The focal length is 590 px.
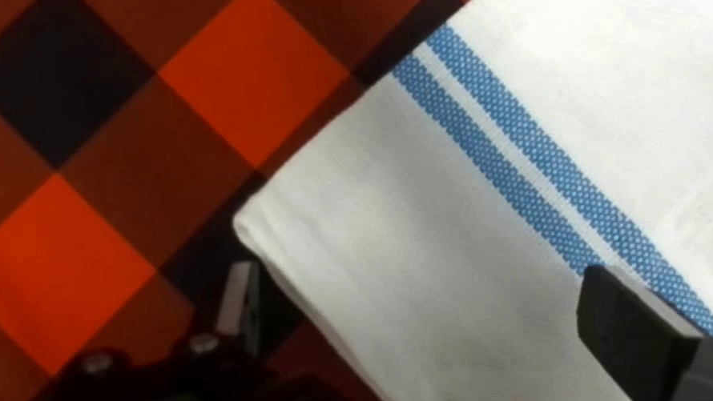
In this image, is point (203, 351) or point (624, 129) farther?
point (624, 129)

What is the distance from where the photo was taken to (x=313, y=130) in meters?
0.173

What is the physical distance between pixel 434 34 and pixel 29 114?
0.120m

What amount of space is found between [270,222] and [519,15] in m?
0.097

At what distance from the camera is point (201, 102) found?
0.554 ft

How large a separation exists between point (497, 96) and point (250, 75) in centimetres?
7.3

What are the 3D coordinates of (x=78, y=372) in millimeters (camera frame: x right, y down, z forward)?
(-50, 31, 101)

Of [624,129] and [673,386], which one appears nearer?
[673,386]

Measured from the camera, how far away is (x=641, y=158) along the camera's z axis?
183mm

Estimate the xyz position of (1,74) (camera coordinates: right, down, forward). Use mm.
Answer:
(-102, -36, 162)

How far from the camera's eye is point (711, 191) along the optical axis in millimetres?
185

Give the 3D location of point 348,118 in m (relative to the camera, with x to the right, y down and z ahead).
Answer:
(-0.002, -0.024, 0.172)

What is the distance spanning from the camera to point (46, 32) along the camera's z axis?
165mm

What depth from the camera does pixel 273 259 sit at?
16.5cm

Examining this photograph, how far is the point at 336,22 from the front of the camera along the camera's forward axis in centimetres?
17.7

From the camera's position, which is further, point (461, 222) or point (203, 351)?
point (461, 222)

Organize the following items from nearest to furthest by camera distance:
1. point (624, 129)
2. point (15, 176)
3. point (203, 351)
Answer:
1. point (203, 351)
2. point (15, 176)
3. point (624, 129)

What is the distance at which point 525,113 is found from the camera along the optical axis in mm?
180

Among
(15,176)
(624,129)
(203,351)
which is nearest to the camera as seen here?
(203,351)

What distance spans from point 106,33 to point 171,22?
1.9 cm

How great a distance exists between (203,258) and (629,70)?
13.9 cm

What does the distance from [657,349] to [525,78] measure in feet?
0.278

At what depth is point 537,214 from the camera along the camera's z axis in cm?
17.6
